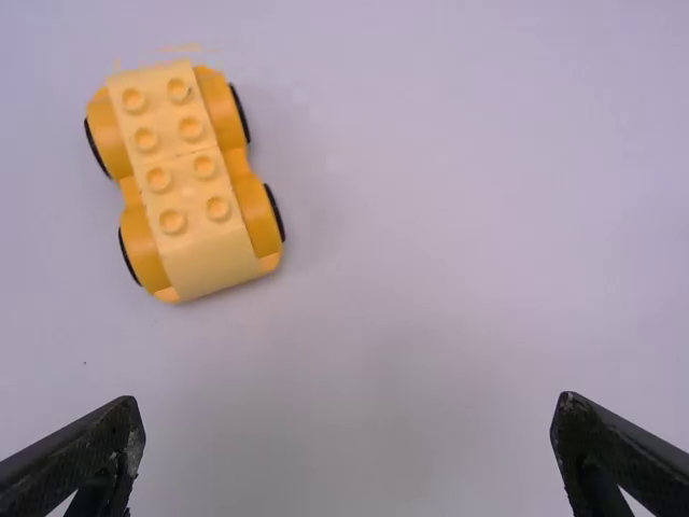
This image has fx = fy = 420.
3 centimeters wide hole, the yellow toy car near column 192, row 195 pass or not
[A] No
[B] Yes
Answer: A
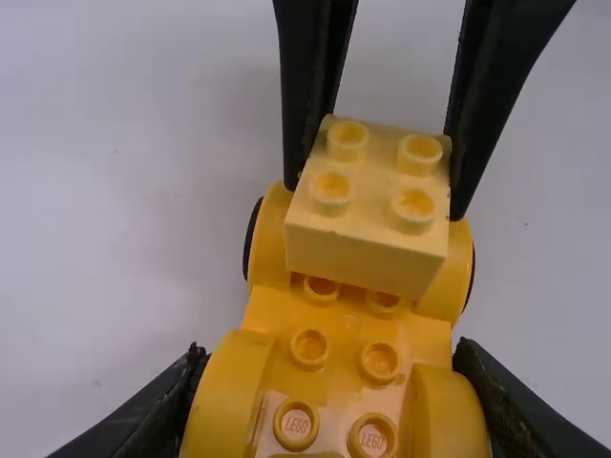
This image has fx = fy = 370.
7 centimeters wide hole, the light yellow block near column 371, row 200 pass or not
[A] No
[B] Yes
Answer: B
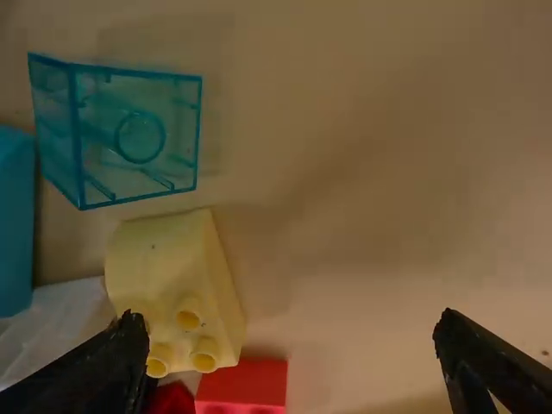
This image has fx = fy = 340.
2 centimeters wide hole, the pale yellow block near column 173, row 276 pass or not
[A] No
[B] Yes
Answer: A
